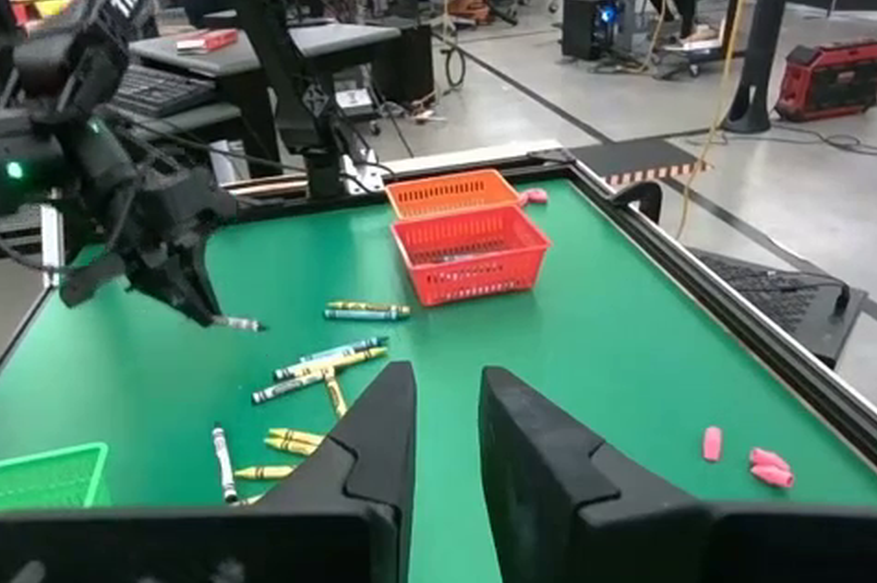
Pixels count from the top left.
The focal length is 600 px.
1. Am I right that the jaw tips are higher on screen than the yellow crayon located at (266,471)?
Yes.
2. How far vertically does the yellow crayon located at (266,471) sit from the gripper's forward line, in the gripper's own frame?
Go 9.7 inches down.
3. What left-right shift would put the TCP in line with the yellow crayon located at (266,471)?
Best guess: 4.3 inches left.
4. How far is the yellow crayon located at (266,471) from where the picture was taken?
Around 18.1 inches.
